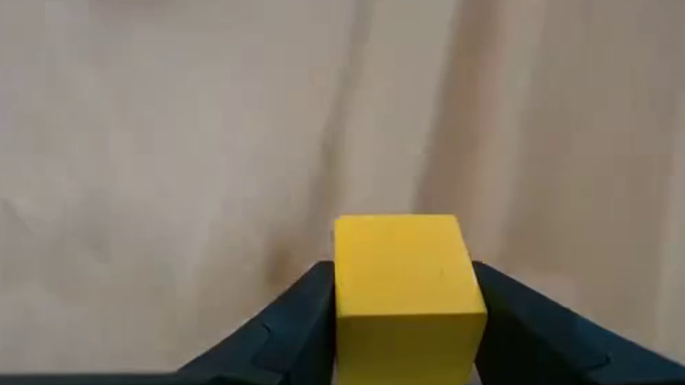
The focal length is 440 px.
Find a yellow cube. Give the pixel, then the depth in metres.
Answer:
[408,298], 0.086 metres

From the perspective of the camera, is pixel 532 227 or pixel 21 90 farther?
pixel 532 227

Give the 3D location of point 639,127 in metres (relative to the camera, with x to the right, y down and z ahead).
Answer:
(0.162, -0.035, 0.236)

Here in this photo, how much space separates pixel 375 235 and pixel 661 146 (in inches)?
8.63

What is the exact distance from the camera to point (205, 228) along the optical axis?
0.615ft

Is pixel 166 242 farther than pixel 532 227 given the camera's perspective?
No

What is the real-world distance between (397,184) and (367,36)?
0.236ft

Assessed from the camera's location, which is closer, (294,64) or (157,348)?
(157,348)

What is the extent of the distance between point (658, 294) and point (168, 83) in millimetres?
264

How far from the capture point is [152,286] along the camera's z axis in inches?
7.12

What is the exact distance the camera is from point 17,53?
0.594 ft

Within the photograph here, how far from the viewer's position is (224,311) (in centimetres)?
18.5

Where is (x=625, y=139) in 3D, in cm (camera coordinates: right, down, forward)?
(15.2, -2.8, 23.4)

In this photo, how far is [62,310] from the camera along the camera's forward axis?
0.570ft

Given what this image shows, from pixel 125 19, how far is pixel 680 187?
11.43 inches

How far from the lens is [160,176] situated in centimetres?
18.6

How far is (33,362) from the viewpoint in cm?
17.0

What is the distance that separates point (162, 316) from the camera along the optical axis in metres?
0.180
